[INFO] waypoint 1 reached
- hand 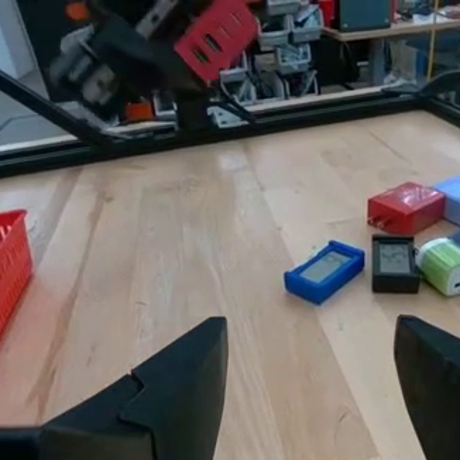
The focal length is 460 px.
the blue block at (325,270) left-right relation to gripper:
right
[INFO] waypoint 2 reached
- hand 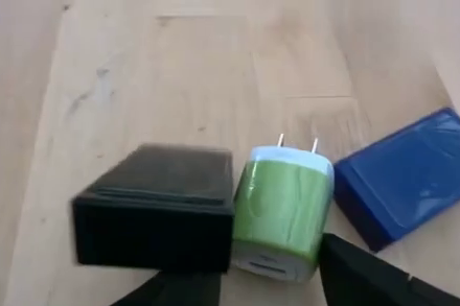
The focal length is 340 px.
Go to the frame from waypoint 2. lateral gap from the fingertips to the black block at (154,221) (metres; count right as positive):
-0.027
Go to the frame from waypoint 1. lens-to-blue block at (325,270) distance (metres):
0.359
